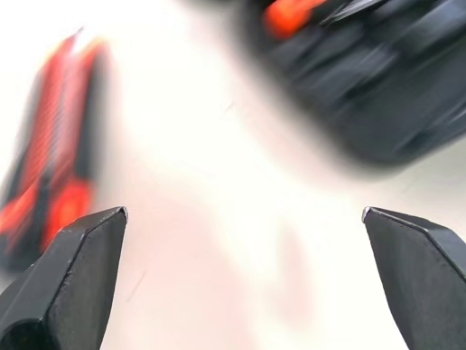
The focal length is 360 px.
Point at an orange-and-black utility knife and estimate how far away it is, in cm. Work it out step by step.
Location: (51, 184)
Endpoints: (21, 147), (94, 171)
Size in pixels = √((94 − 21)² + (171 − 147)²) = 77 px
Physical size ≈ 3.6 cm
Depth = focal length × physical size ÷ size in pixels = 360 × 3.6 ÷ 77 = 16.8 cm
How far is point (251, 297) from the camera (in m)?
0.164
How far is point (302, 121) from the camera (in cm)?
19.6
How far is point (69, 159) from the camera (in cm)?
17.1
